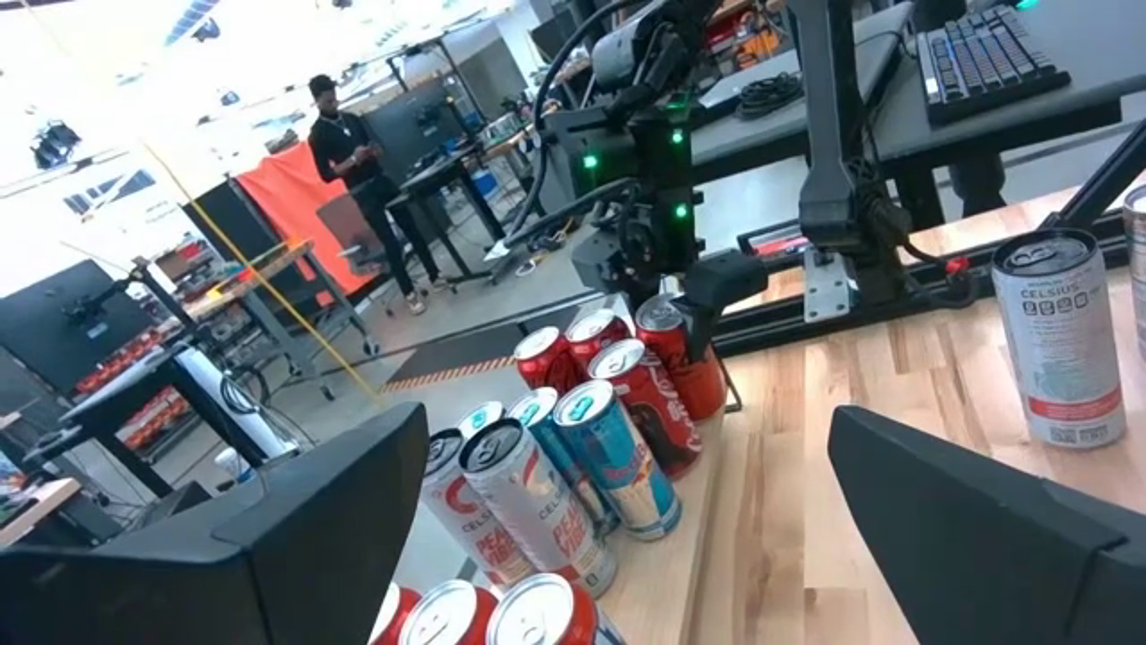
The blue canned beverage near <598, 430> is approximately 5 cm in width.
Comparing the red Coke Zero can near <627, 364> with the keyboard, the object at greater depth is the keyboard.
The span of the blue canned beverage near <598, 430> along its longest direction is 14 cm.
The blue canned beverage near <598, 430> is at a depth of 43 cm.
